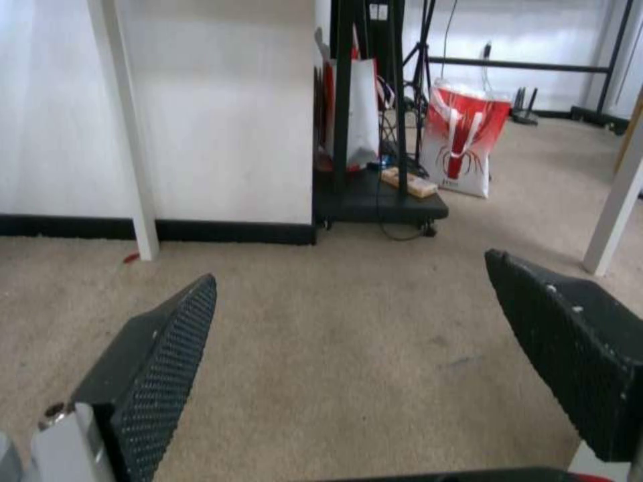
1. how far away is pixel <101, 290> from the camera in this shot
Answer in a sentence.
From the lens, pixel <101, 290> is about 28.5 inches away.
2. What's the camera's distance to pixel <576, 319>? Answer in a sentence.
In camera coordinates, pixel <576, 319> has a depth of 3.0 inches.
3. Between pixel <528, 47> and pixel <234, 155>, which is further from where the shot was taken? Answer in a sentence.
Of pixel <234, 155> and pixel <528, 47>, the more distant from the viewpoint is pixel <528, 47>.
4. 10 inches — is pixel <532, 444> closer than that to the camera? True or false?
false
5. Estimate the true distance between pixel <290, 325> and pixel <576, 319>. Answer in a sentence.
Pixel <290, 325> and pixel <576, 319> sit about 24.3 inches from each other.
6. How far does pixel <229, 434> lie from the point of view of this shot? Answer in a sentence.
Pixel <229, 434> lies at roughly 18.9 inches from the camera.
7. Estimate depth: pixel <290, 325>. Answer in a sentence.
The depth at pixel <290, 325> is 26.4 inches.
